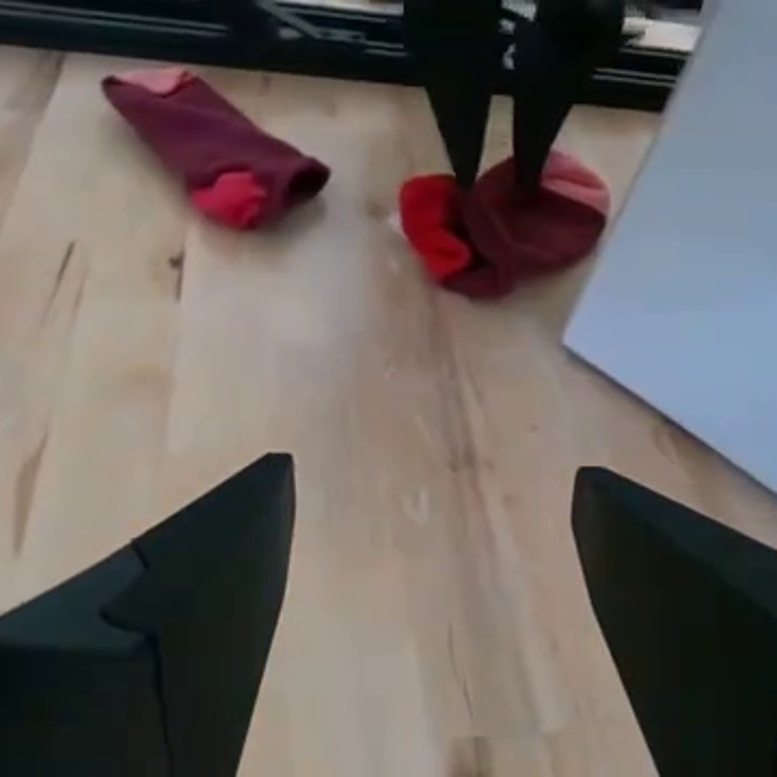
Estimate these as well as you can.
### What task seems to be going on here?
Robot grippers seem to be picking up or folding socks on a table.

### if the hand moves 600 mm straight ahead, does it still fall short of the crumpled dark red sock near 510,221
No.

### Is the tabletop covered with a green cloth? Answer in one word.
No

### Where does the crumpled dark red sock near 510,221 sit laterally compared with the fingertips?
Right by 62 mm.

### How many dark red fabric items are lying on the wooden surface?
Two

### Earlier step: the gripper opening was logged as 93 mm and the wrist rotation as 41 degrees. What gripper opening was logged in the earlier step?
93 mm

